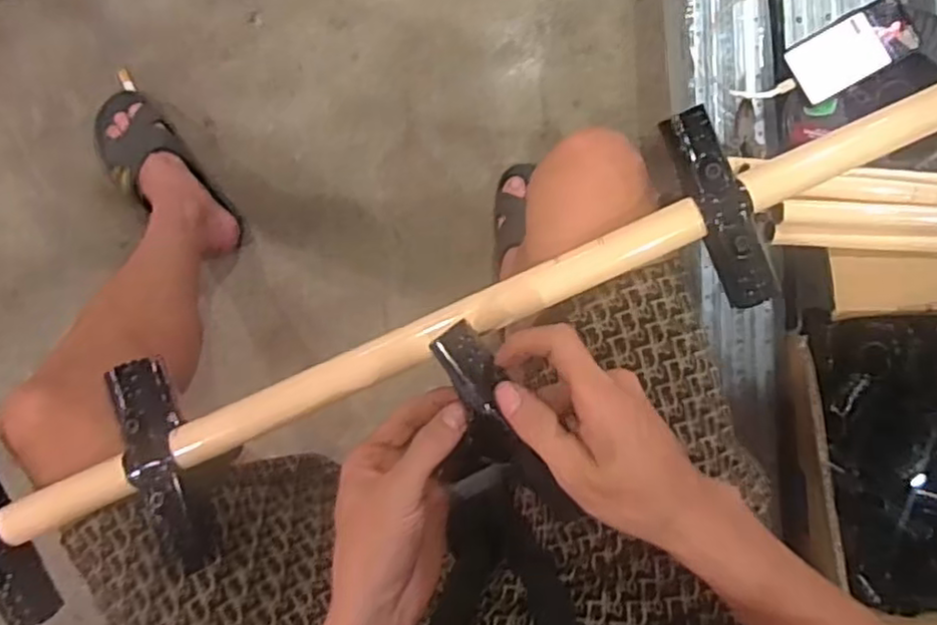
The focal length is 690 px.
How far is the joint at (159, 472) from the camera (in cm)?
45.7
